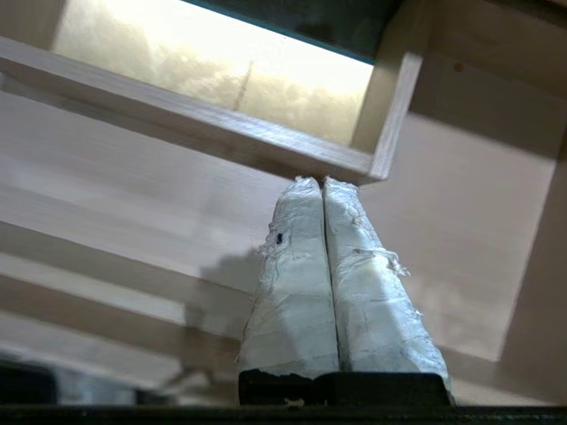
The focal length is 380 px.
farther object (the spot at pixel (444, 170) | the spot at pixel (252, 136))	the spot at pixel (444, 170)
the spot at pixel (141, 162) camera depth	46 cm
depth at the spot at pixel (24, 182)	45 cm
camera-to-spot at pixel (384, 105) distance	38 cm
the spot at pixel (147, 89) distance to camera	35 cm
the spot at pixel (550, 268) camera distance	45 cm
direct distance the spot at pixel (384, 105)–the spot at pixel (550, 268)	28 cm
